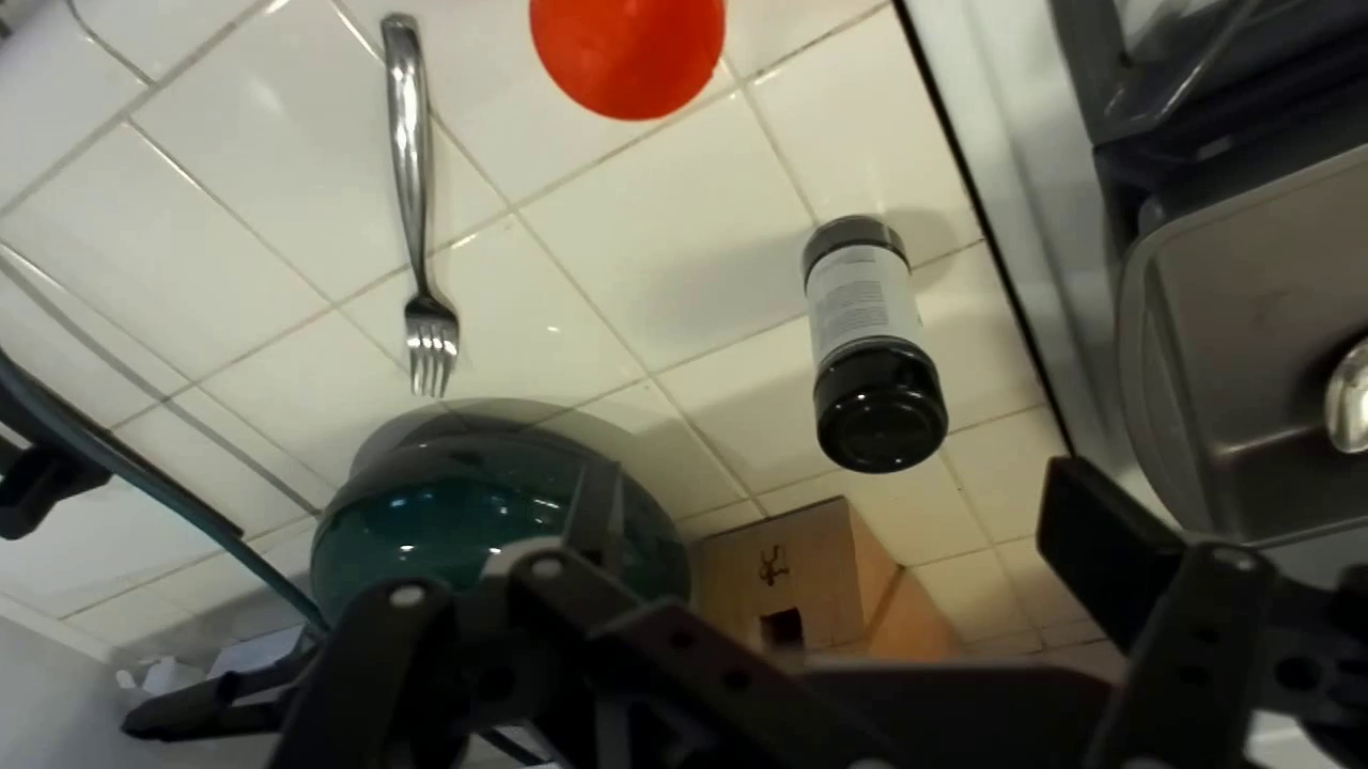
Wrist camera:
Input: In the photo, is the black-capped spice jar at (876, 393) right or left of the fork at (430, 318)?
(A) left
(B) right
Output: (B)
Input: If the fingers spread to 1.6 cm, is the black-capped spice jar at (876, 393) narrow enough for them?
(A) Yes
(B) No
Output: (B)
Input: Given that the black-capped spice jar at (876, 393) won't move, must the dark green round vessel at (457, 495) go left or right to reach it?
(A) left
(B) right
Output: (B)
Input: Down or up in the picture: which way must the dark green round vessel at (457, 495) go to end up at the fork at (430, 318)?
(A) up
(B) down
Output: (A)
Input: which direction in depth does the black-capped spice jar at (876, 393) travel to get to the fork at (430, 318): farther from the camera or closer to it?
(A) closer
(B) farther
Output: (B)
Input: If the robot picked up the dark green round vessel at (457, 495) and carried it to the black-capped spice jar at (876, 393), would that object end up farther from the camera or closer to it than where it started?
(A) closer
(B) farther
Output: (A)
